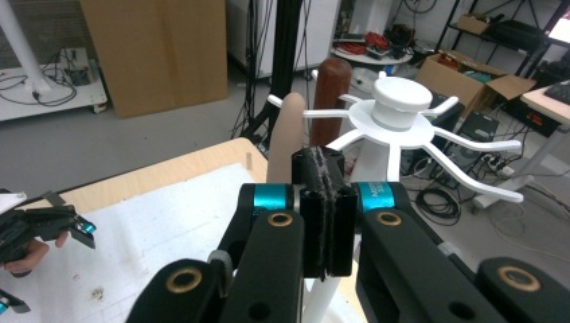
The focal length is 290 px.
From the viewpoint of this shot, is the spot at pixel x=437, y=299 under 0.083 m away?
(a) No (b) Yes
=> b
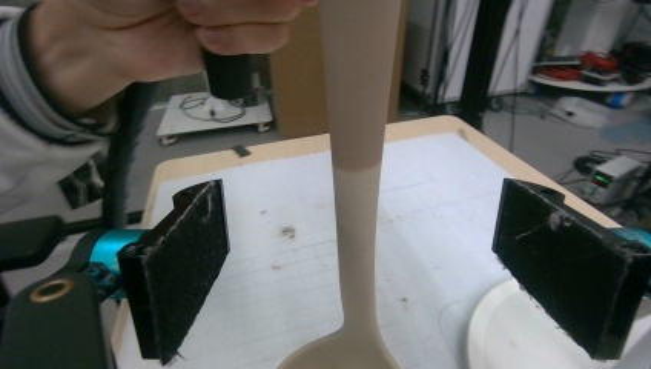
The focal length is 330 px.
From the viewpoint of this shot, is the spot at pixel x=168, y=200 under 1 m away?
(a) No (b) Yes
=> b
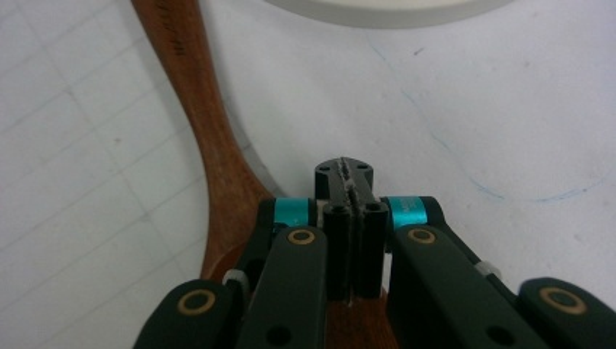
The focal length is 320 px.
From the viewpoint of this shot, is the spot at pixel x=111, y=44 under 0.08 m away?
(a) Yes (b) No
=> b
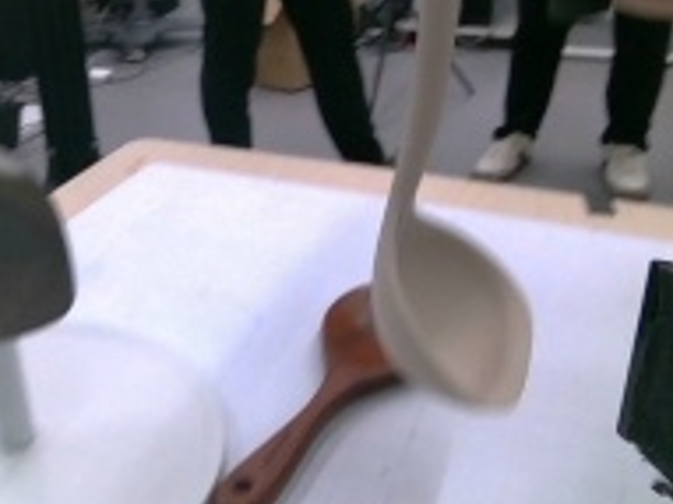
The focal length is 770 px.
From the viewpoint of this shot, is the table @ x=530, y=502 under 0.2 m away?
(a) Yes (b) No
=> b
